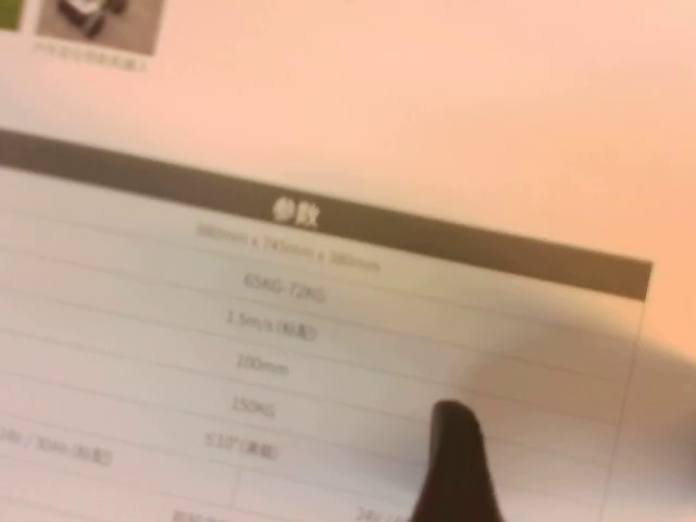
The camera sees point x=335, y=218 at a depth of 13.4 centimetres.
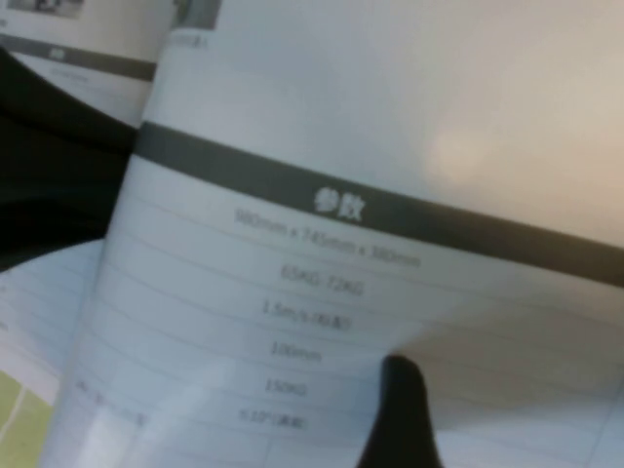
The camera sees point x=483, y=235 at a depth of 12.1 centimetres.
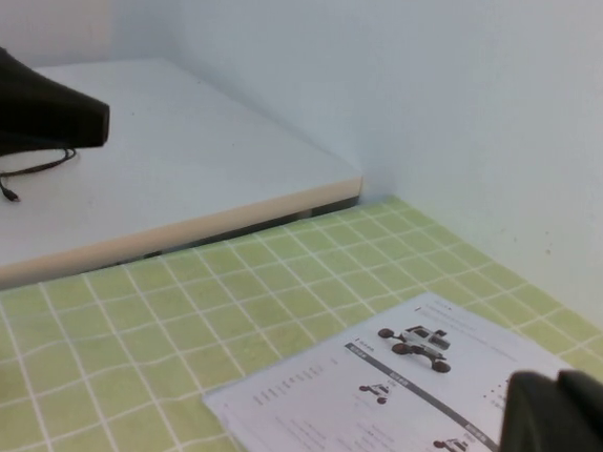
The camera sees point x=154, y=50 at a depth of 128.2 centimetres.
